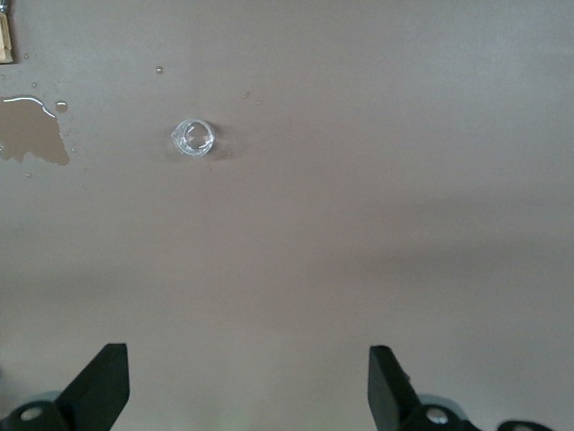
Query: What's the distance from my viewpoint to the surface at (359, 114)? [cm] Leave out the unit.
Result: 57.5
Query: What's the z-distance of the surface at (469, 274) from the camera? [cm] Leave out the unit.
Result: 64.1
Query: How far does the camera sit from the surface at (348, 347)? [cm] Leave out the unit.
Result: 66.6
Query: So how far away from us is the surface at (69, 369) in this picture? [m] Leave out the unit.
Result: 0.659
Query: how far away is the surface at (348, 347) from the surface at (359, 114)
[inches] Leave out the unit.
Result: 14.4
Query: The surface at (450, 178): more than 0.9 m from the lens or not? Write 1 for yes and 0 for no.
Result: 0
